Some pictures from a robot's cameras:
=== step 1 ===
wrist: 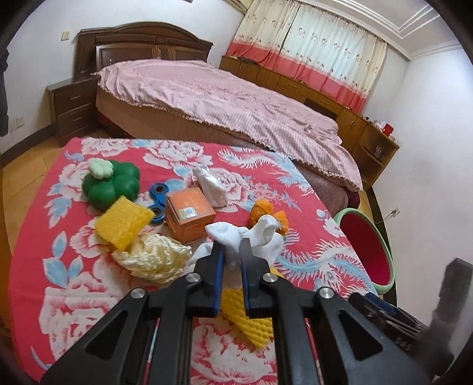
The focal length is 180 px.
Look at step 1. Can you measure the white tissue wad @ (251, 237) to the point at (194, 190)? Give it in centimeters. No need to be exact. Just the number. 11
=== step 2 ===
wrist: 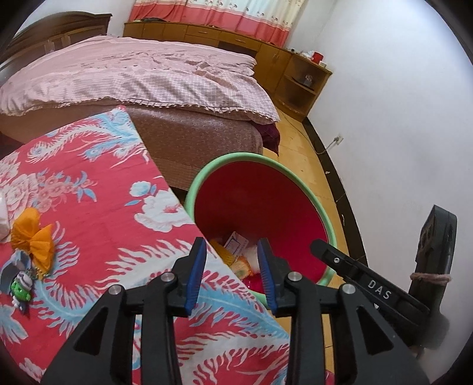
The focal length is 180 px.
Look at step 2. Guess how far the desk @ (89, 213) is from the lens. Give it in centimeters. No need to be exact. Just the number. 15
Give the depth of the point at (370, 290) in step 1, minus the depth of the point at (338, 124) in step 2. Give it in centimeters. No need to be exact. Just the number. -115
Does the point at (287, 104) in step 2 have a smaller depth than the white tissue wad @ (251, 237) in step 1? nope
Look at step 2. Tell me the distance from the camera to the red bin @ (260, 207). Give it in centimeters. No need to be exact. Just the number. 38
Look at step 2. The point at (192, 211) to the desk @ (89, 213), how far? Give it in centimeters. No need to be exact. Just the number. 12
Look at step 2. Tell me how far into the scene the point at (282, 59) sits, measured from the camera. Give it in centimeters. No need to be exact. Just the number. 190
